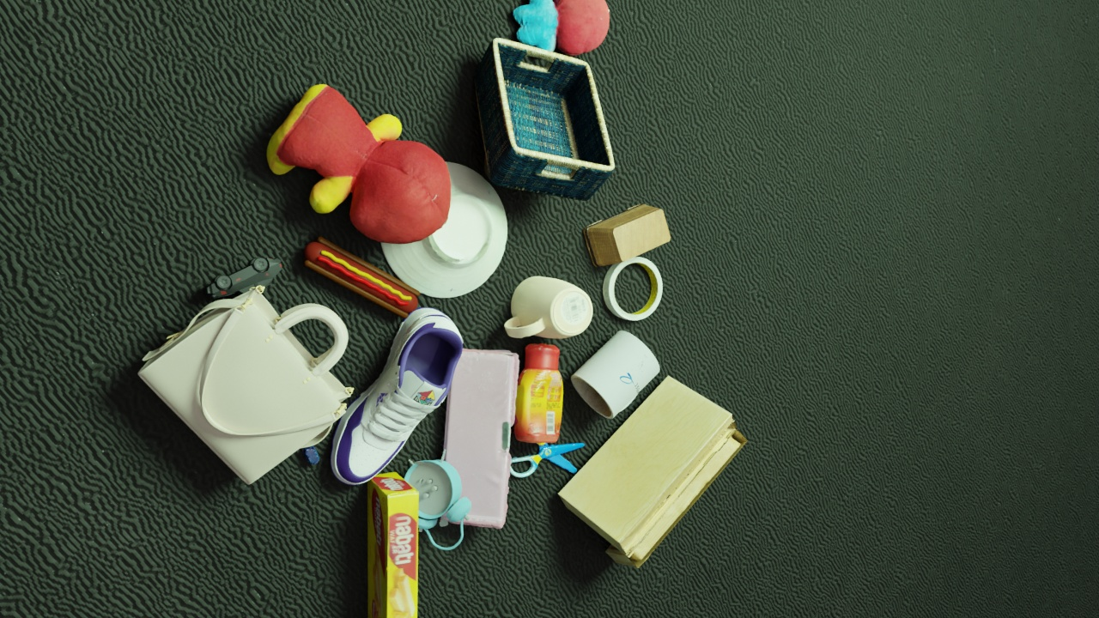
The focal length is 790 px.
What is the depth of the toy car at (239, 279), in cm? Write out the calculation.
Endpoints: (205, 288), (282, 267)
Real size ≈ 9.2 cm
Size in the image = √((282 − 205)² + (288 − 267)²) = 80 px
Distance = focal length × real size / size in the image = 790 × 9.2 / 80 = 90.8 cm
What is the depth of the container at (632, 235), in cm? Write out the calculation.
Endpoints: (588, 250), (666, 219)
Real size ≈ 11.9 cm
Size in the image = √((666 − 588)² + (250 − 219)²) = 84 px
Distance = focal length × real size / size in the image = 790 × 11.9 / 84 = 111.9 cm
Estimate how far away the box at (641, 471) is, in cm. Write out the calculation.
Endpoints: (732, 417), (606, 552)
Real size ≈ 27.0 cm
Size in the image = √((732 − 606)² + (552 − 417)²) = 185 px
Distance = focal length × real size / size in the image = 790 × 27.0 / 185 = 115.3 cm
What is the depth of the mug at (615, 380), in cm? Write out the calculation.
Endpoints: (586, 403), (646, 345)
Real size ≈ 12.0 cm
Size in the image = √((646 − 586)² + (403 − 345)²) = 83 px
Distance = focal length × real size / size in the image = 790 × 12.0 / 83 = 114.2 cm
